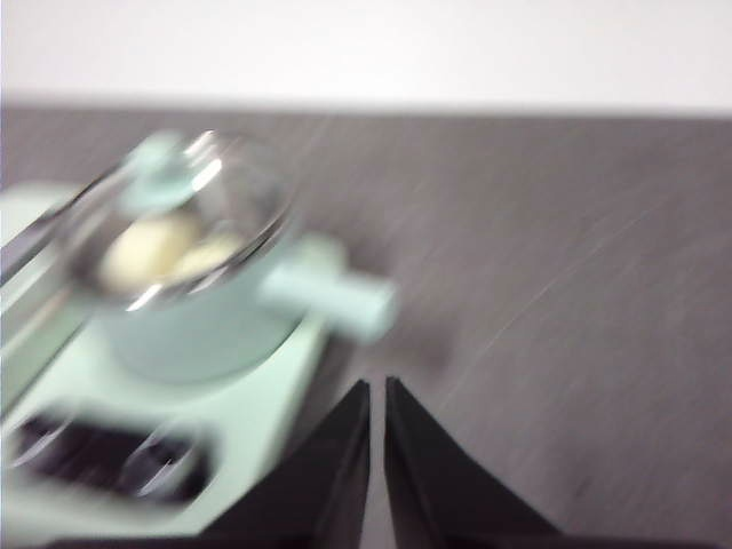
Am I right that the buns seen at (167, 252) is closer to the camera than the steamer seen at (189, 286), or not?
nope
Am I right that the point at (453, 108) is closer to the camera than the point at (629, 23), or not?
nope
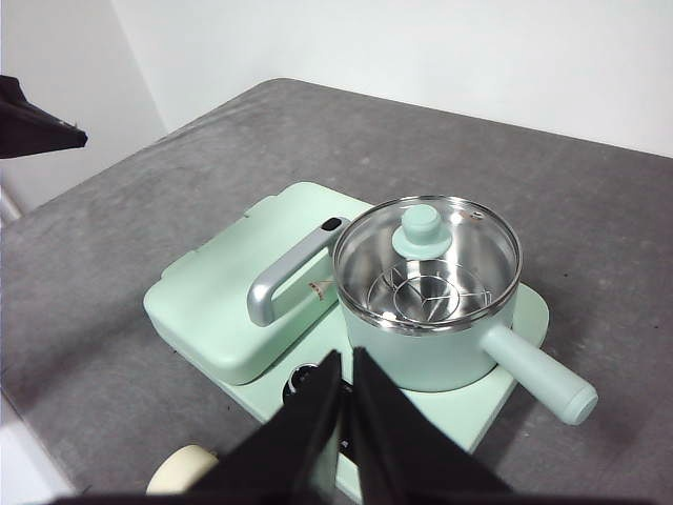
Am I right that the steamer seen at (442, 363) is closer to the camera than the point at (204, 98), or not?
yep
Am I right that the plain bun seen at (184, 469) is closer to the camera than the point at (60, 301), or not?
yep
